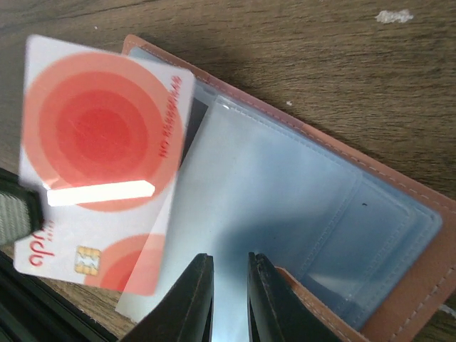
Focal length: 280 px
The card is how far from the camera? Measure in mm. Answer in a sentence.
The card appears at a camera distance of 92 mm.
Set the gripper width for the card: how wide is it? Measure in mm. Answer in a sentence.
To grasp the card, the gripper must open about 54 mm.
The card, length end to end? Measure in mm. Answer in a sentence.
In the real world, the longest dimension of the card is about 84 mm.
